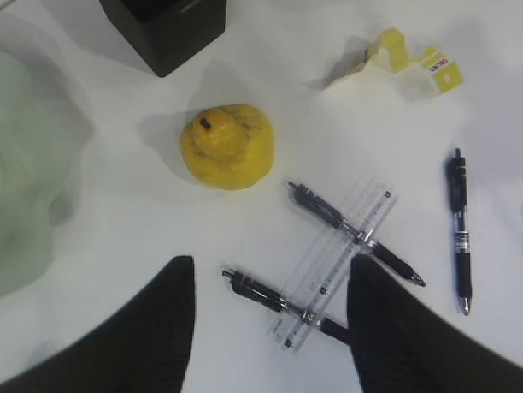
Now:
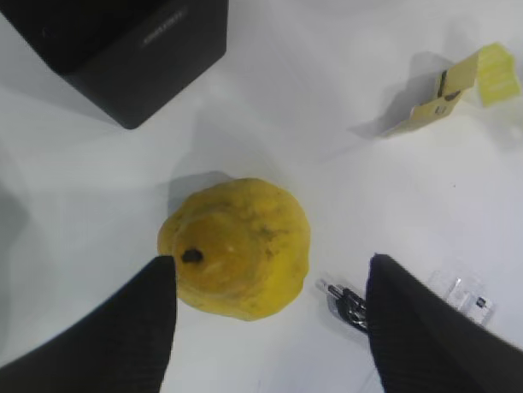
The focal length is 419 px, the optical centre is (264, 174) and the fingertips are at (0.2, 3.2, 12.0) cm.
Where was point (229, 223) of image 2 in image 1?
[225, 114]
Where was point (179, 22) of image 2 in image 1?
[200, 3]
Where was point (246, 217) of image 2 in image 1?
[235, 115]
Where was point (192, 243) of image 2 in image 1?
[204, 117]
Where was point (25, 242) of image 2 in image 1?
[92, 144]
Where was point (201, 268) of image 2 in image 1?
[208, 132]
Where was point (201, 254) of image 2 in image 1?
[209, 124]
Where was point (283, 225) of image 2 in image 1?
[257, 124]
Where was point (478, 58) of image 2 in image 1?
[382, 35]
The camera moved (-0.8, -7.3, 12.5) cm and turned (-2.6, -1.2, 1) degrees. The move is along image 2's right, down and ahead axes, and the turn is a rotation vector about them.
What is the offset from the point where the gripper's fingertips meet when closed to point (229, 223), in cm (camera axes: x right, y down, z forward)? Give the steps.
Match in image 1: (225, 114)
Lens distortion: small
Corrected for the turn = (225, 114) rotated by (2.6, 1.2, -1) degrees = (232, 95)
Disparity in y = 95 - 223 = -128 px
Pixels from centre = 95 - 174 = -79 px
Depth = (focal length × move down - pixels from centre × move ahead) / disparity = (419 × (-7.3) - (-79) × 12.5) / (-128) = (-3058.7 - (-987.5)) / (-128) = -2071.2 / (-128) = 16.2 cm
Right of the camera = (x - centre x) × depth / focal length = (229 - 264) × 16.2 / 419 = -1.4 cm
Down from the camera = (y - centre y) × depth / focal length = (223 - 174) × 16.2 / 419 = 1.9 cm
Offset = (right, down, depth) - fingertips = (-1.4, 1.9, 16.2) - (0.2, 3.2, 12.0) = (-1.6, -1.3, 4.2) cm
Between the fingers? no
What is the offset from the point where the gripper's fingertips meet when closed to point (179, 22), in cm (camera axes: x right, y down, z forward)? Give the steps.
Match in image 1: (200, 3)
Lens distortion: small
Corrected for the turn = (200, 3) rotated by (2.6, 1.2, -1) degrees = (205, -18)
Disparity in y = -18 - 22 = -40 px
Pixels from centre = -18 - 174 = -192 px
Depth = (focal length × move down - pixels from centre × move ahead) / disparity = (419 × (-7.3) - (-192) × 12.5) / (-40) = (-3058.7 - (-2400)) / (-40) = -658.7 / (-40) = 16.5 cm
Right of the camera = (x - centre x) × depth / focal length = (179 - 264) × 16.5 / 419 = -3.3 cm
Down from the camera = (y - centre y) × depth / focal length = (22 - 174) × 16.5 / 419 = -6.0 cm
Offset = (right, down, depth) - fingertips = (-3.3, -6.0, 16.5) - (0.2, 3.2, 12.0) = (-3.5, -9.2, 4.5) cm
Between the fingers? no
